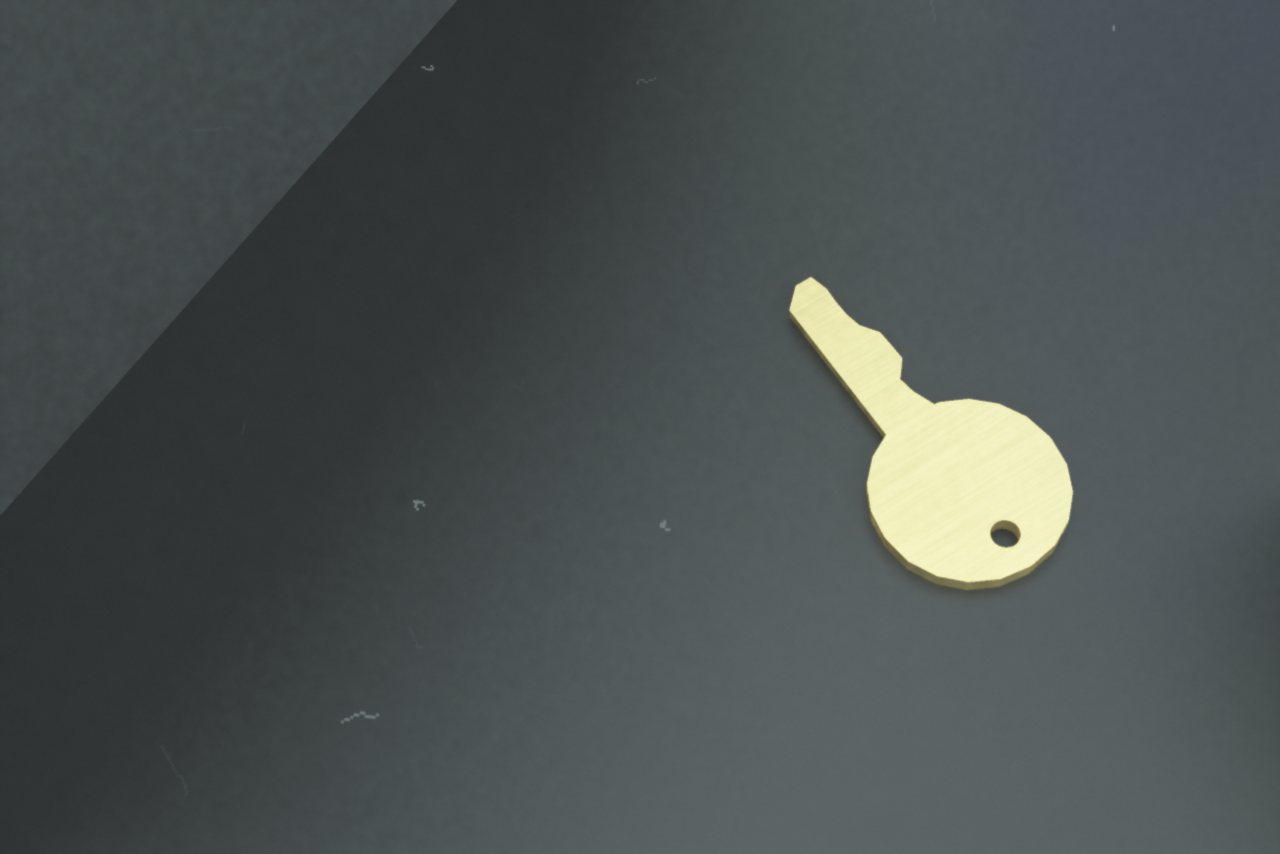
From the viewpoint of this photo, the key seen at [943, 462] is nineteen centimetres away.
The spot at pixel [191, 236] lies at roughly twenty-two centimetres from the camera.
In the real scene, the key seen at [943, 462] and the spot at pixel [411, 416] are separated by eight centimetres, point to point.
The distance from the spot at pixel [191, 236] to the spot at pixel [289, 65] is three centimetres.
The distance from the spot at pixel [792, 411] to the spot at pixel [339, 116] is nine centimetres.
